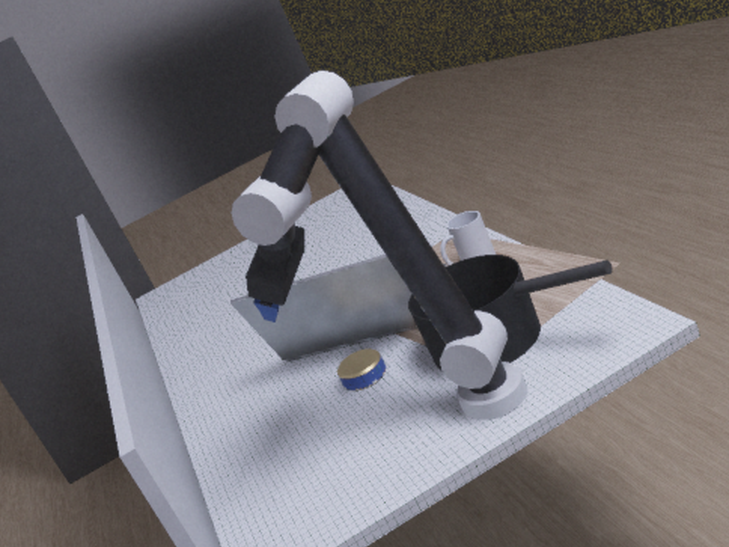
> What's the camera depth reading for the can @ <362, 369>?
Options: 82 centimeters | 288 centimeters | 44 centimeters | 154 centimeters
154 centimeters
> The mug @ <467, 237> is how far from the camera?
Options: 172 centimeters | 92 centimeters
172 centimeters
> Okay, the laptop @ <335, 309> versus the spot at pixel <430, 232>: which one's closer to the camera?
Options: the laptop @ <335, 309> | the spot at pixel <430, 232>
the laptop @ <335, 309>
> For this image, determine the depth of the spot at pixel <351, 388>.
Options: 155 centimeters | 100 centimeters
155 centimeters
> Say the depth of the spot at pixel <714, 546>.
Options: 175 centimeters | 88 centimeters | 44 centimeters
175 centimeters
> Which object lies further away from the lens, the spot at pixel <149, 395> or the spot at pixel <515, 407>?
Options: the spot at pixel <149, 395> | the spot at pixel <515, 407>
the spot at pixel <149, 395>
